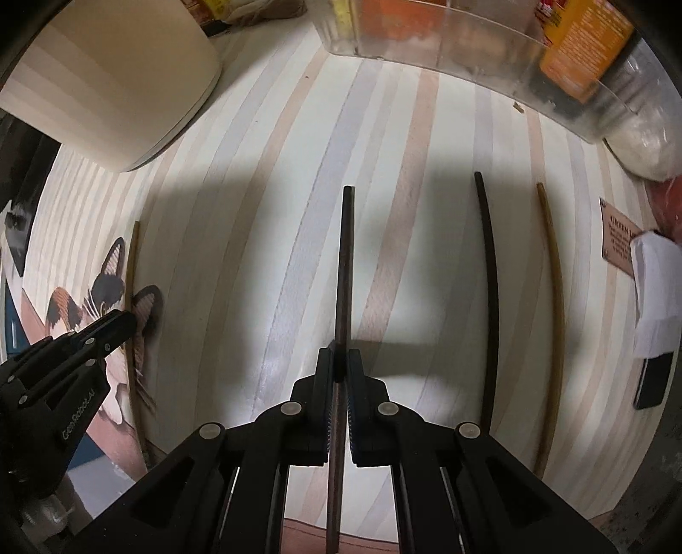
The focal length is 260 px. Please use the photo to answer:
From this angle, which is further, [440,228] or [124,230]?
[124,230]

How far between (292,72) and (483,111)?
0.177 meters

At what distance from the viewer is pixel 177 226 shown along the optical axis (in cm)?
18.4

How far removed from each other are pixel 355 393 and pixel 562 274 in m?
0.173

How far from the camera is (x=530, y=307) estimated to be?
0.474ft

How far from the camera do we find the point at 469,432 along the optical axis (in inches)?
2.39

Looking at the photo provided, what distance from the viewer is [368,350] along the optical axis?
6.19 inches

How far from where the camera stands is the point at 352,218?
165 millimetres

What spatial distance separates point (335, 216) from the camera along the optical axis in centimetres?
16.7

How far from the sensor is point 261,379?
0.542 feet

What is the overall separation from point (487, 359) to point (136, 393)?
0.295m

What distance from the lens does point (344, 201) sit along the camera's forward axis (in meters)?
0.167

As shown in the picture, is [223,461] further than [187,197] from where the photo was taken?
No

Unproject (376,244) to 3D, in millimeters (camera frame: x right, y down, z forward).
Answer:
(23, -27, 162)

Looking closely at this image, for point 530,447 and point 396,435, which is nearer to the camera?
point 396,435

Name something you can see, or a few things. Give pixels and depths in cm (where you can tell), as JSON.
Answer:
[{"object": "white paper roll", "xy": [652, 294]}, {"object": "brown chopstick", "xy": [554, 272], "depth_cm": 14.2}, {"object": "dark chopstick", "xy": [346, 255], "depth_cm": 16.2}, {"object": "small brown card", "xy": [618, 238]}]

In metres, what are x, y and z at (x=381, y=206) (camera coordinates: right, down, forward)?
(0.027, -0.053, 0.164)

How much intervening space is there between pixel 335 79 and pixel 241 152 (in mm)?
106
